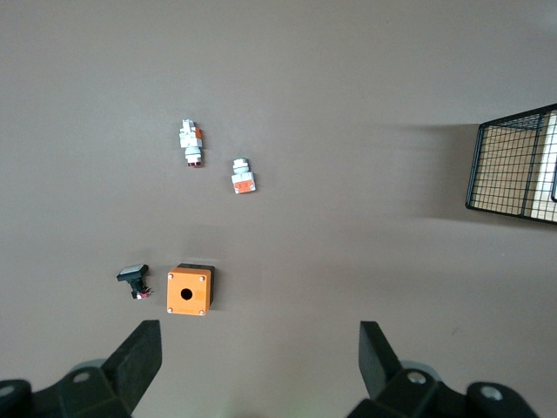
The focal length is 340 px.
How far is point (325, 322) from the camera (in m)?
0.669
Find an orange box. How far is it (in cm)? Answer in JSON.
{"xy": [190, 280], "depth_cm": 60.6}
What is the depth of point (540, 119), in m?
0.478
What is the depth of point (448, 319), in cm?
65.8
